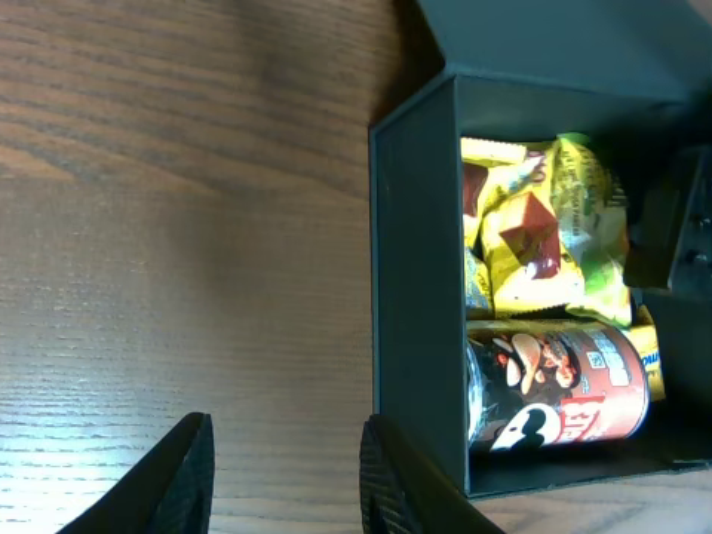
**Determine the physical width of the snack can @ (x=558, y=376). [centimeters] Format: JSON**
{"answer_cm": 5.8}

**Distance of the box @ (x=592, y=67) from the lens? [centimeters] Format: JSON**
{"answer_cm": 23.1}

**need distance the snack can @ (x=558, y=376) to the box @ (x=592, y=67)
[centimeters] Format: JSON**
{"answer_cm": 14.9}

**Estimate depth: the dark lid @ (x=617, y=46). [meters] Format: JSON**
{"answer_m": 0.247}

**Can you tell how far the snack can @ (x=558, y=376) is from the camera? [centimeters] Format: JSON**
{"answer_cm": 22.0}

